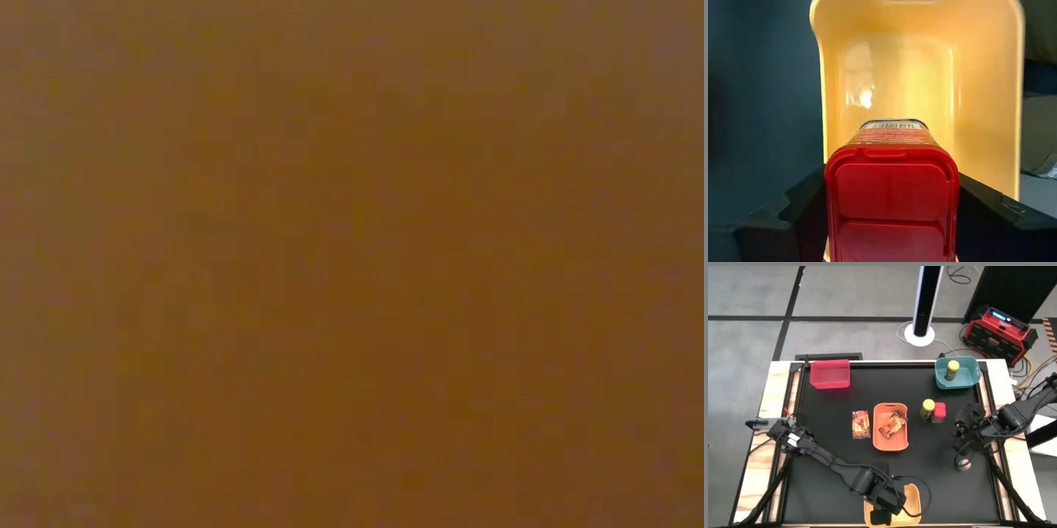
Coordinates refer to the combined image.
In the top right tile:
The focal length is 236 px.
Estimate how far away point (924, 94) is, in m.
0.235
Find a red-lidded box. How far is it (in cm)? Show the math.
Pixel: (891, 192)
Edges: (826, 190), (959, 190)
Size in pixels = 959 − 826 = 133 px
Physical size ≈ 4.5 cm
Depth = focal length × physical size ÷ size in pixels = 236 × 4.5 ÷ 133 = 8.0 cm
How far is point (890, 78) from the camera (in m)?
0.231
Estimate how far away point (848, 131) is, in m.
0.230
